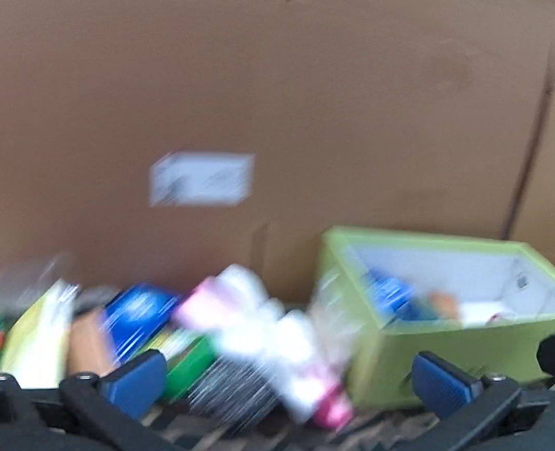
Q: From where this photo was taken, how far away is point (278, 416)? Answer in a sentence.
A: Relative to the camera, point (278, 416) sits at a depth of 0.293 m.
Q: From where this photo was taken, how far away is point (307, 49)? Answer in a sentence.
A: Relative to the camera, point (307, 49) sits at a depth of 0.325 m.
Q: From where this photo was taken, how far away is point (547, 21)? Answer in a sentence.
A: Relative to the camera, point (547, 21) sits at a depth of 0.341 m.
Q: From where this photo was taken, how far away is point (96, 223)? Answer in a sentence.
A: Relative to the camera, point (96, 223) sits at a depth of 0.355 m.
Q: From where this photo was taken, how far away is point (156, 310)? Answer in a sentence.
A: Relative to the camera, point (156, 310) sits at a depth of 0.372 m.
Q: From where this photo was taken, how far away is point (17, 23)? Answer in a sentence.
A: Relative to the camera, point (17, 23) sits at a depth of 0.255 m.
